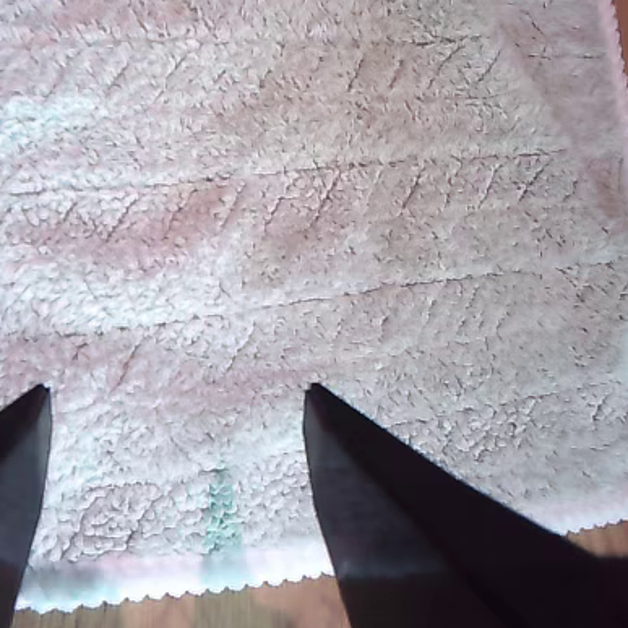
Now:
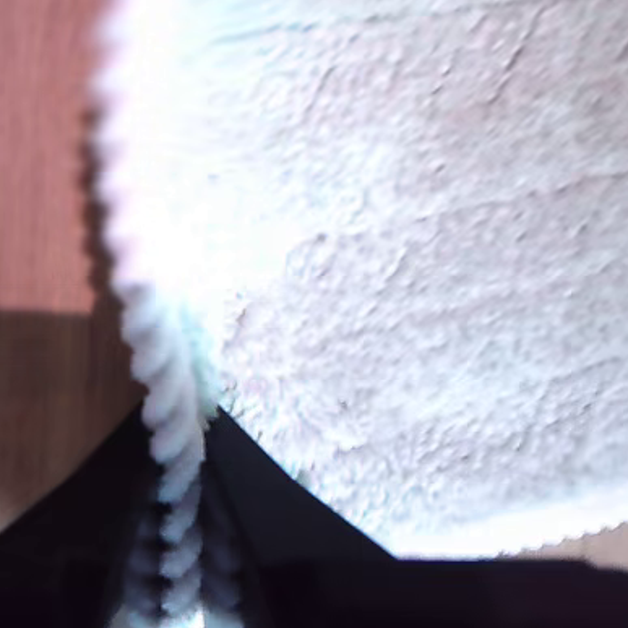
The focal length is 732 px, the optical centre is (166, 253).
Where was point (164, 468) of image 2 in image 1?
on the gripper
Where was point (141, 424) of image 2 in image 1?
on the gripper
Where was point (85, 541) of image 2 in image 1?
on the gripper
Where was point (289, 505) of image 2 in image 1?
on the gripper
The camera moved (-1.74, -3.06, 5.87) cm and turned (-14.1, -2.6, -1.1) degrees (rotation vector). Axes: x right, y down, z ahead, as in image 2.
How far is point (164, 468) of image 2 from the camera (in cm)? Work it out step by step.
Same point in image 1: it moves with the camera, so can't triangulate
Depth ≈ 10.7 cm
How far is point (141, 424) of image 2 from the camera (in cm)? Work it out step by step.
Same point in image 1: it moves with the camera, so can't triangulate
Depth ≈ 11.2 cm
